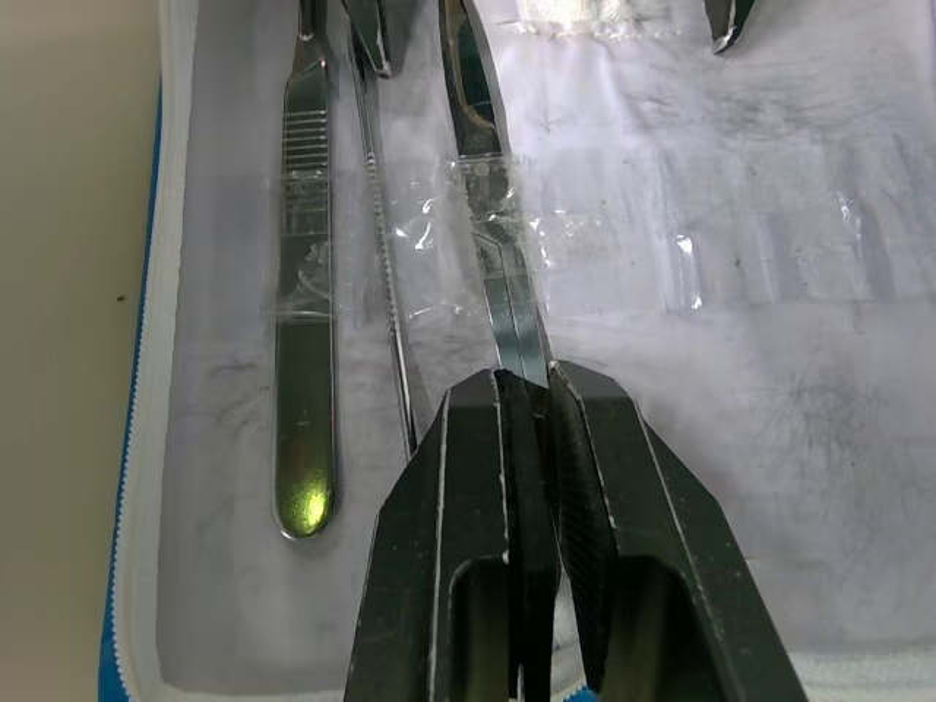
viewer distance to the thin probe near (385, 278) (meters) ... 0.11
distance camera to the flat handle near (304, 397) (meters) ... 0.10
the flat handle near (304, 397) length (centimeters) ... 10
